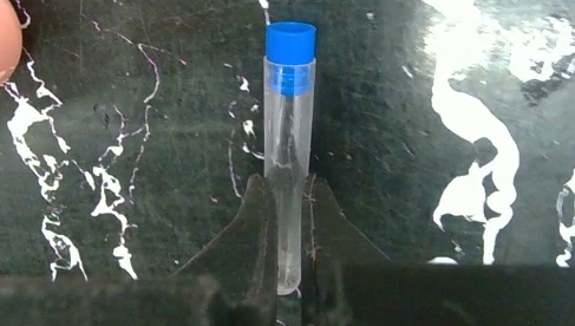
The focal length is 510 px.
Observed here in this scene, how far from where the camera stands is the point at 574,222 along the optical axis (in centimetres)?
15.6

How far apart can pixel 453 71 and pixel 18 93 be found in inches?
5.22

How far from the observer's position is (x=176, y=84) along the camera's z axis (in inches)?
6.00

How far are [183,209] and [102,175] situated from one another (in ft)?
0.095

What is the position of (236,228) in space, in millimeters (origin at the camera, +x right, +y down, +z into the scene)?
(-10, 13, 104)

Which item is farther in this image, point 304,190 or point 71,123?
point 71,123

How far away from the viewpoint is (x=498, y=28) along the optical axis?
13.3cm

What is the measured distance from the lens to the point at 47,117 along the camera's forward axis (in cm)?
16.3

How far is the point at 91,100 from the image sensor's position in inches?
6.25

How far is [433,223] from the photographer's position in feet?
0.535

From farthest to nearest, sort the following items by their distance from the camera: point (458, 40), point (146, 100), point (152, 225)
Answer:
point (152, 225), point (146, 100), point (458, 40)

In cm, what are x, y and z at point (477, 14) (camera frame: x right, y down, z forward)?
(5.0, -3.9, 13.2)

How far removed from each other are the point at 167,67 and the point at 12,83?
0.051 meters

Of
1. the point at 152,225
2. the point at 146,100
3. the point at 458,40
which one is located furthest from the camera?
the point at 152,225

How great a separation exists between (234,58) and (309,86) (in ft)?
0.082

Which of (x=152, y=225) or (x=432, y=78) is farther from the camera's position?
(x=152, y=225)

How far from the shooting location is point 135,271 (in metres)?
0.188

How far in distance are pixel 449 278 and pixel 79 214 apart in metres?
0.167

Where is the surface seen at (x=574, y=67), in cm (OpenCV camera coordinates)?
(7.8, -2.6, 13.5)

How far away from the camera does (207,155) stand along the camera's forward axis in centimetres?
16.2

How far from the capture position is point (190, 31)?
5.67 inches

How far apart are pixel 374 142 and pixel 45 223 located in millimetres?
119

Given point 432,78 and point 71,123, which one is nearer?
point 432,78
